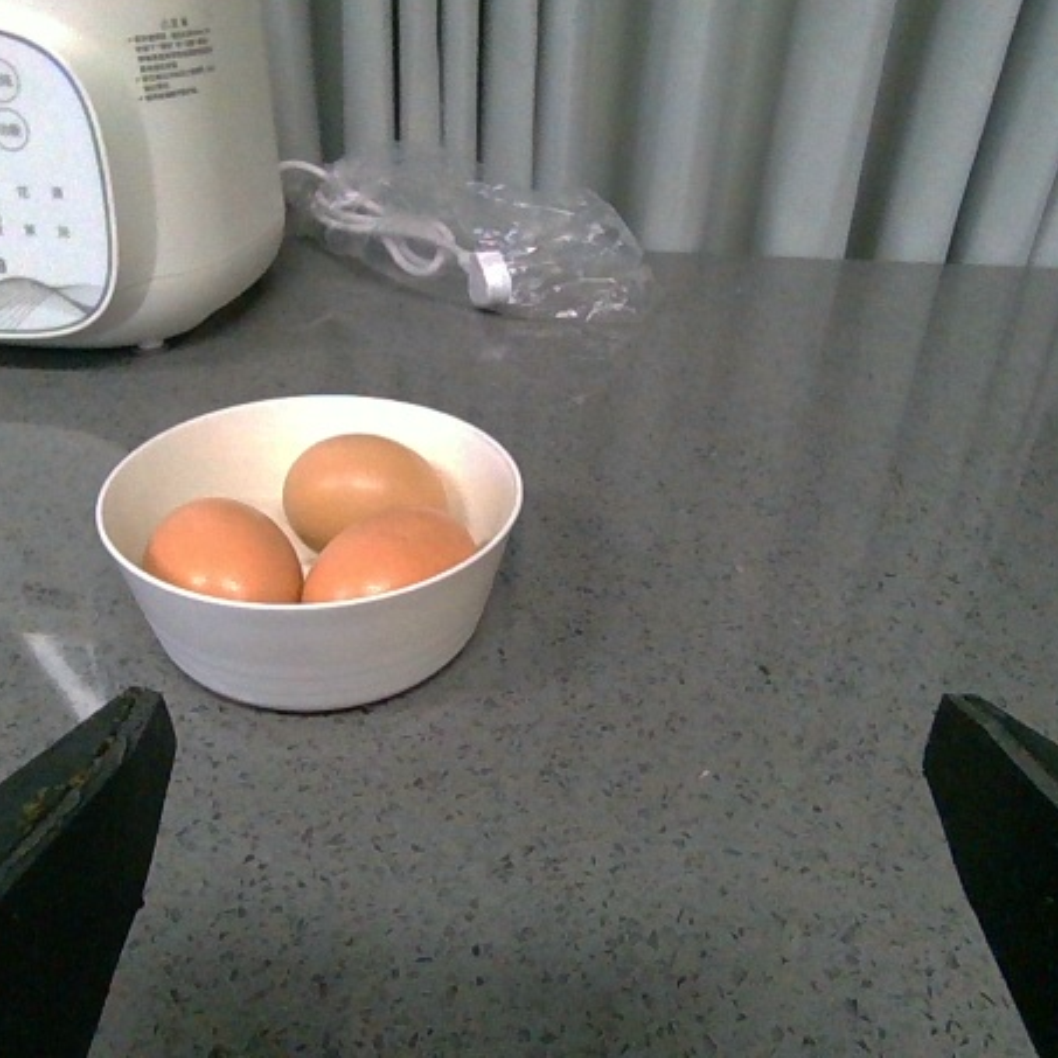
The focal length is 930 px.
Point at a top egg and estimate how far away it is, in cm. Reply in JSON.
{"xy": [344, 479], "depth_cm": 28.2}
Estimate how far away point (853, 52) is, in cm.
59.8
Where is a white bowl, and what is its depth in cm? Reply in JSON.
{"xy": [302, 655], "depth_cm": 22.8}
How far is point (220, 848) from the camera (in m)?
0.215
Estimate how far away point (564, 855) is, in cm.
21.5
